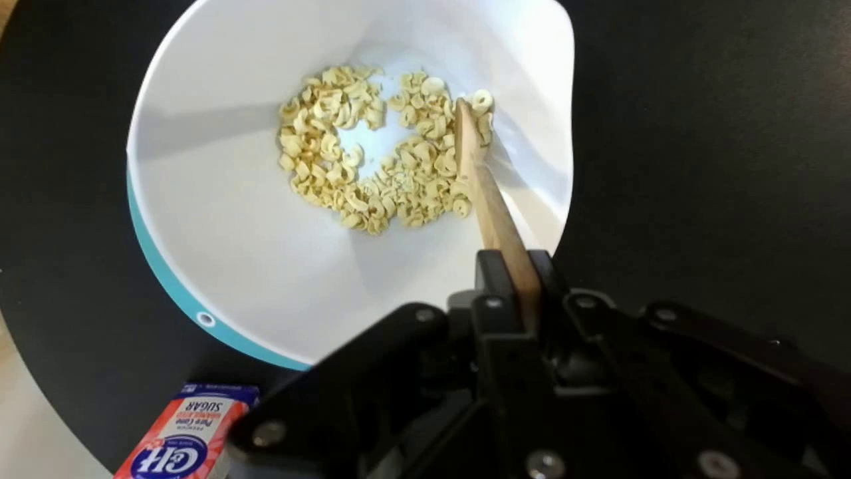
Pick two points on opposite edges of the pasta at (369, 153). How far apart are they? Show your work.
Physical size: about 15.3 cm
Endpoints: (354, 68), (383, 231)
Size in the image = sqrt((383 - 354)^2 + (231 - 68)^2) = 166 px
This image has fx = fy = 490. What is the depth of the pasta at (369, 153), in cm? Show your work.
Depth = focal length * physical size / size in the image = 490 * 15.3 / 166 = 45.2 cm
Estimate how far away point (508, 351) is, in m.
0.100
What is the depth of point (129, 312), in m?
0.589
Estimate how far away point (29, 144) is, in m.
0.503
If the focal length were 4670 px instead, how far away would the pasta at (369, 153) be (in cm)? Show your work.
Depth = focal length * physical size / size in the image = 4670 * 15.3 / 166 = 430.4 cm
